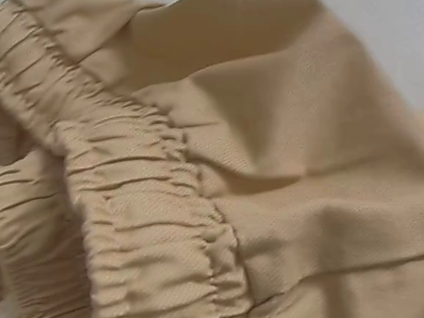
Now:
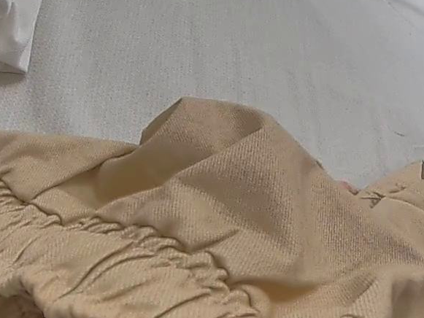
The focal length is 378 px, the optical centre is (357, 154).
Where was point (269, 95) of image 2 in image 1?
hidden
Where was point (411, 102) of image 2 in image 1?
out of view
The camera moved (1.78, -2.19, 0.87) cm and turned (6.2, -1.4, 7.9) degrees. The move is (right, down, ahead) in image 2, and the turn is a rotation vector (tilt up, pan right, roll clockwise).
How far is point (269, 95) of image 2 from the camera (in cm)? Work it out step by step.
Same point in image 1: hidden, so can't triangulate
Estimated depth ≈ 29.3 cm
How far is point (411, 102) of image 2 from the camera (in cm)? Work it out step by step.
Same point in image 1: out of view, so can't triangulate
Estimated depth ≈ 50.8 cm
